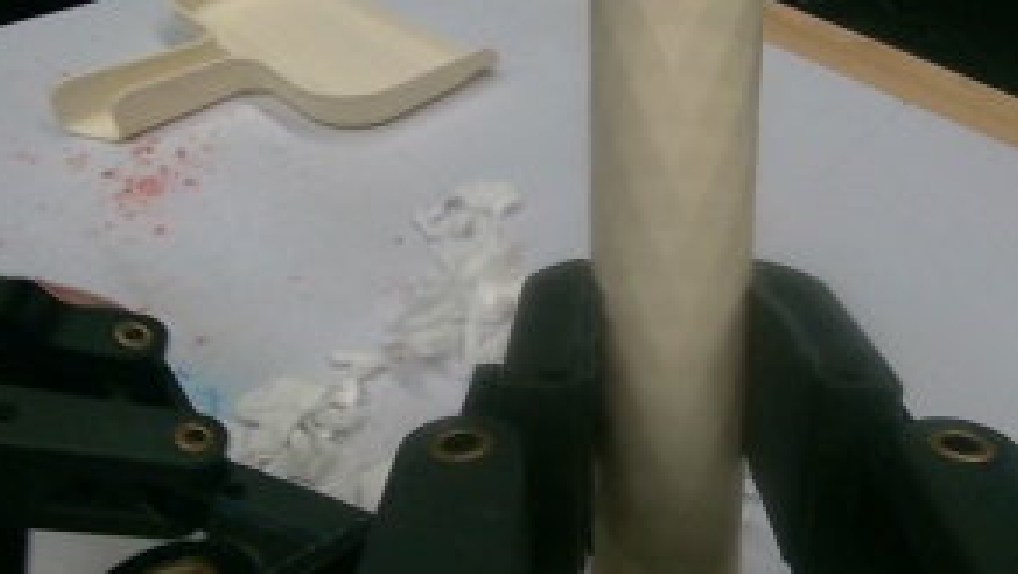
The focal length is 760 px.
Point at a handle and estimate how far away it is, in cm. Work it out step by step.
Position in the image: (673, 148)
Opposite edges: (596, 281), (750, 281)
Size in pixels = 750 − 596 = 154 px
Physical size ≈ 1.9 cm
Depth = focal length × physical size ÷ size in pixels = 760 × 1.9 ÷ 154 = 9.4 cm
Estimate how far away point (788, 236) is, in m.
0.34
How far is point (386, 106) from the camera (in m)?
0.37
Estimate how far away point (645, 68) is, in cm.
8.9
